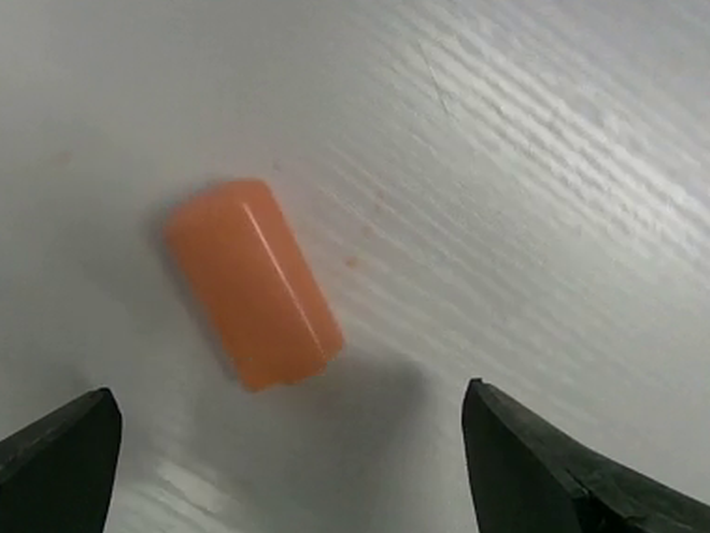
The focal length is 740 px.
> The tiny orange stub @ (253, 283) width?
1.0 inches.
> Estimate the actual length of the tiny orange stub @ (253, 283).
1.8 inches.
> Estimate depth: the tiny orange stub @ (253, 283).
6.1 inches.
